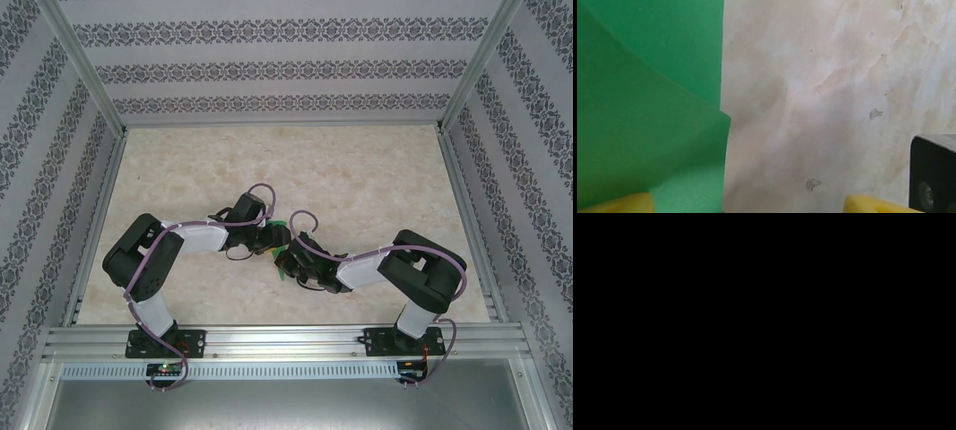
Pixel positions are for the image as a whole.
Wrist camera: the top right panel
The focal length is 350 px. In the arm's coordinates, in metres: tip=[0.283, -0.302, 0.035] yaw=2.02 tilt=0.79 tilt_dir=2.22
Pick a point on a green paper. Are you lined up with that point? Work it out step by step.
Green paper: at (603, 46)
Going straight down, the gripper lands at: (708, 183)
Error right in the image ≈ -0.027 m
Error up in the image ≈ 0.046 m
Image right, in the arm's axes = (cos(yaw), sin(yaw)) = (cos(2.02), sin(2.02)) = (-0.434, 0.901)
Image up, in the arm's axes = (-sin(yaw), cos(yaw)) = (-0.901, -0.434)
Move = error right × image right + error up × image up = -0.027 × (-0.434, 0.901) + 0.046 × (-0.901, -0.434) = (-0.030, -0.044) m
New position = tip + move = (0.283, -0.302) + (-0.030, -0.044) = (0.253, -0.346) m
Distance to move = √((-0.030)² + (-0.044)²) = 0.053 m
Lined up (within 0.02 m)? 0.053 ≥ 0.02, so no
